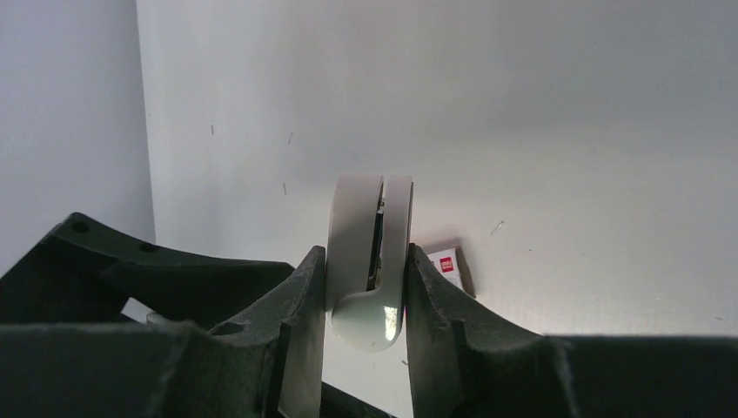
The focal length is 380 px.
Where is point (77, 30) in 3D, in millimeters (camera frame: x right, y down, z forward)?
(-482, -292, 605)

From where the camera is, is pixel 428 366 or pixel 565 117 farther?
pixel 565 117

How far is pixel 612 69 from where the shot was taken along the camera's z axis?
0.20 metres

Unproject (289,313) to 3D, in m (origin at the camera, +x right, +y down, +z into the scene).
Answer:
(-0.018, 0.023, 0.082)

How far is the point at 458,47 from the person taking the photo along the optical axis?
0.26 metres

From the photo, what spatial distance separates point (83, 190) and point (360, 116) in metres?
0.56

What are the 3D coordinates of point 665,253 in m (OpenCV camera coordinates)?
(0.155, 0.024, 0.196)

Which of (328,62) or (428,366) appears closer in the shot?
(428,366)

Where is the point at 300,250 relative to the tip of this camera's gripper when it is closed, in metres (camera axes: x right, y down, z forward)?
(-0.073, 0.026, 0.243)

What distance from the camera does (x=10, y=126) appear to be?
551 mm

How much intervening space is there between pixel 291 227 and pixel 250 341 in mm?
347

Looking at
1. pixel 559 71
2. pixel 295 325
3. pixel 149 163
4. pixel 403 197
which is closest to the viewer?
pixel 295 325

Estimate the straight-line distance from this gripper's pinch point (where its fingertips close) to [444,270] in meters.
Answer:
0.13

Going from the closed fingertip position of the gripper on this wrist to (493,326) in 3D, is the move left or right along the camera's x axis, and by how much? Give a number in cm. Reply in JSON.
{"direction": "right", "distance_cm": 2.6}

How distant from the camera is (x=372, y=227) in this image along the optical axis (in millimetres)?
121

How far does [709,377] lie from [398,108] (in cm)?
28.2

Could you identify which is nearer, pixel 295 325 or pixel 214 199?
pixel 295 325

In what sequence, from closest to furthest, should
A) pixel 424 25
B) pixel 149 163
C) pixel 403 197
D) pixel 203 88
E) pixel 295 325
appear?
pixel 295 325, pixel 403 197, pixel 424 25, pixel 203 88, pixel 149 163

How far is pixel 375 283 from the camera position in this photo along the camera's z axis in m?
0.12

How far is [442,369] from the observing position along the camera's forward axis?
0.08 metres

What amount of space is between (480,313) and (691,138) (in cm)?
18.0

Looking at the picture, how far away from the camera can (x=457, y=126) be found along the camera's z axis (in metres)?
0.27

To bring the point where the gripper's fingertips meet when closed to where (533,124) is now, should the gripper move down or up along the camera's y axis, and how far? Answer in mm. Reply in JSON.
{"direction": "up", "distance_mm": 70}

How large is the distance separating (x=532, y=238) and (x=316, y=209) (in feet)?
0.68

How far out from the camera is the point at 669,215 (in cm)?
19.3

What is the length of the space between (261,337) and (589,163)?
214 mm

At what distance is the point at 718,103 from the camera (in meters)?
0.18
